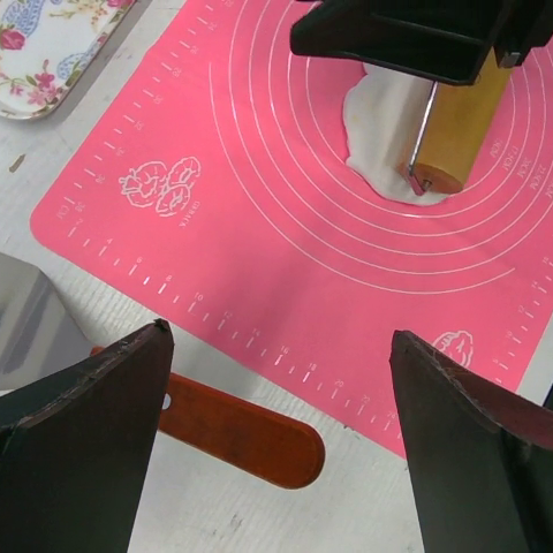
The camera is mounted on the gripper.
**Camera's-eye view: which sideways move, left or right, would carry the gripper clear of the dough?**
Left

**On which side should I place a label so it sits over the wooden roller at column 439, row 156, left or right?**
Right

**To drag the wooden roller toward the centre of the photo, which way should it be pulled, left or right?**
Left

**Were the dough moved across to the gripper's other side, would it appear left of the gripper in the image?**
Yes

